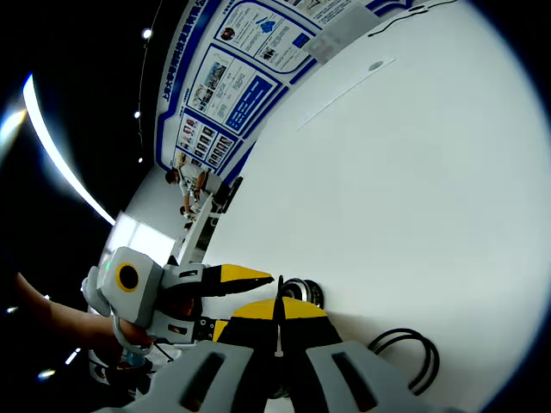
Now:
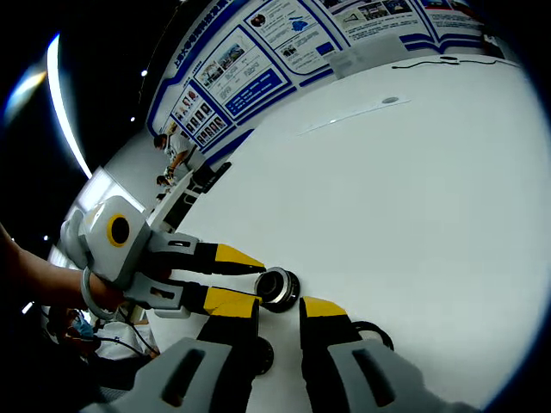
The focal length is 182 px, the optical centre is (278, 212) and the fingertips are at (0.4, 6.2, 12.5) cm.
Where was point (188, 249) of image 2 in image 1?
[196, 277]
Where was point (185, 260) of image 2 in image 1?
[196, 288]
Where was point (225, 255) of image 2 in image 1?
[230, 274]
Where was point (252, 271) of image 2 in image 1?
[260, 283]
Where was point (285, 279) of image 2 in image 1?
[303, 290]
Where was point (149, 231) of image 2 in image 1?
[160, 270]
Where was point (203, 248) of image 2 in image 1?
[209, 272]
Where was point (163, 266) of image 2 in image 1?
[179, 298]
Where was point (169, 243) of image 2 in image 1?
[179, 275]
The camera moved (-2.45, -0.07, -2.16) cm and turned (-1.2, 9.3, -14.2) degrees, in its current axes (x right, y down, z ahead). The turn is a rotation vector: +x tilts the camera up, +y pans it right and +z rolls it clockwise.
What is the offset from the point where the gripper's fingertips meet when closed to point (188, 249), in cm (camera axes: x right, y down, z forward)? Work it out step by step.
In image 1: (196, 277)
Lens distortion: large, but it mostly cancels out here
Corrected for the turn = (196, 277) rotated by (1.2, -9.3, 14.2) degrees = (143, 251)
Shift in x = 143 - 188 = -45 px
Pixels from centre = 143 - 278 = -135 px
Depth = (focal length * move right - pixels from centre * move ahead) / shift = (182 * (-2.45) - (-135) * (-2.16)) / (-45) = (-445.9 - 291.6) / (-45) = -737.5 / (-45) = 16.4 cm
Right of the camera: about -9.1 cm
Down from the camera: about 3.8 cm
Offset = (right, down, depth) - fingertips = (-9.1, 3.8, 16.4) - (0.4, 6.2, 12.5) = (-9.5, -2.4, 3.9) cm
Between the fingers? no
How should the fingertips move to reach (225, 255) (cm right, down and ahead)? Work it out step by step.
In image 1: (230, 274)
Lens distortion: small
Corrected for the turn = (230, 274) rotated by (1.2, -9.3, 14.2) degrees = (183, 255)
Shift in x = 183 - 225 = -42 px
Pixels from centre = 183 - 278 = -95 px
Depth = (focal length * move right - pixels from centre * move ahead) / shift = (182 * (-2.45) - (-95) * (-2.16)) / (-42) = (-445.9 - 205.2) / (-42) = -651.1 / (-42) = 15.5 cm
Right of the camera: about -4.8 cm
Down from the camera: about 3.8 cm
Offset = (right, down, depth) - fingertips = (-4.8, 3.8, 15.5) - (0.4, 6.2, 12.5) = (-5.2, -2.4, 3.0) cm
Between the fingers? no
